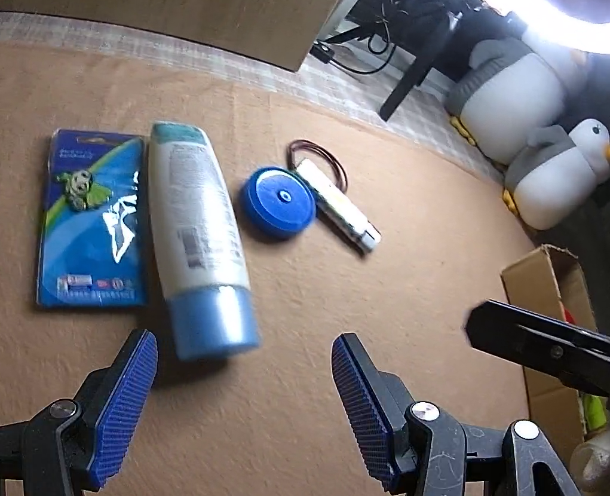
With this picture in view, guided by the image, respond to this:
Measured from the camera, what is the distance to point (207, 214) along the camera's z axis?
183 mm

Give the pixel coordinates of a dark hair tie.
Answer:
(316,158)

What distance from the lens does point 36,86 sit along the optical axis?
7.18 inches

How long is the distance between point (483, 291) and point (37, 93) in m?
0.429

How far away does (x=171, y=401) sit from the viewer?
15.9 cm

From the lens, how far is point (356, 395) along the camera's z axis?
0.096 metres

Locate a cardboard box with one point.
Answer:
[548,285]

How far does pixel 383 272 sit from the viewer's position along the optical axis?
27.8 centimetres

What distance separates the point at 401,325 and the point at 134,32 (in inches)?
12.86

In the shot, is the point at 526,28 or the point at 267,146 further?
the point at 526,28

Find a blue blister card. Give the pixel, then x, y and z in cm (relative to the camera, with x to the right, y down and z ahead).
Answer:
(92, 221), at (-10.9, -1.4, 16.7)

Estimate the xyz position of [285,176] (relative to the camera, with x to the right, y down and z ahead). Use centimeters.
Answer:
(-1.2, -4.8, 24.6)

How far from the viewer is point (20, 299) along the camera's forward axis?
136 mm

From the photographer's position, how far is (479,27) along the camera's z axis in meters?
0.473

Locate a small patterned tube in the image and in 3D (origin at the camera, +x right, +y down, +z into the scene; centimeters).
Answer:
(341,205), at (2.7, -3.1, 26.6)

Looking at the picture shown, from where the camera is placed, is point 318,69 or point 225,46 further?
point 318,69

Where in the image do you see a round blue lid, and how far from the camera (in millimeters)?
[278,203], 232 millimeters

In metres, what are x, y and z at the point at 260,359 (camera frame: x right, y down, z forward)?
(-0.023, 0.061, 0.194)

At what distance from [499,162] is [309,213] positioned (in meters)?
0.460

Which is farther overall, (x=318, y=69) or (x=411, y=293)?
(x=318, y=69)

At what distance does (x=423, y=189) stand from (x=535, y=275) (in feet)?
0.529

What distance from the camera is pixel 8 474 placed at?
50 mm
